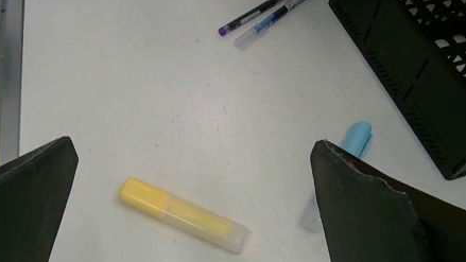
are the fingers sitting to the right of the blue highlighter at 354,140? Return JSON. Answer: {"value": false}
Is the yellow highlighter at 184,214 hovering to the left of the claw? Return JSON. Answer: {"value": true}
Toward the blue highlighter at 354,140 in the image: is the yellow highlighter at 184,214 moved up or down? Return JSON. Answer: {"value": "up"}
